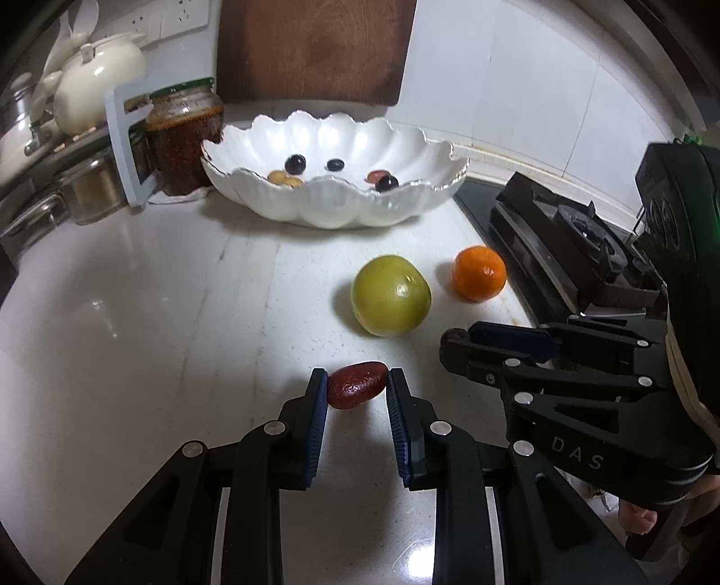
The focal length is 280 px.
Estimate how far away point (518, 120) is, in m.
0.353
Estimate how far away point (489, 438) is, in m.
0.134
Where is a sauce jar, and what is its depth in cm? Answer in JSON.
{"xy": [186, 116], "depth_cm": 20.4}
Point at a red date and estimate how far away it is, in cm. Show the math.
Pixel: (353, 384)
Opposite edges: (353, 364), (361, 403)
Apparent span = sqrt((361 - 353)^2 + (403 - 364)^2) = 40 px
Physical span: about 1.8 cm
Distance = focal length * physical span / apparent span = 280 * 1.8 / 40 = 12.6 cm
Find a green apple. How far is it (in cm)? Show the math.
Pixel: (391, 297)
Opposite edges: (366, 264), (412, 329)
Apparent span = sqrt((412 - 366)^2 + (329 - 264)^2) = 80 px
Physical span: about 4.5 cm
Distance = focal length * physical span / apparent span = 280 * 4.5 / 80 = 15.8 cm
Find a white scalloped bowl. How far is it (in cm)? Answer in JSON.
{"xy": [331, 200], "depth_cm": 17.8}
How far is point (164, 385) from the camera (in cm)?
13.3
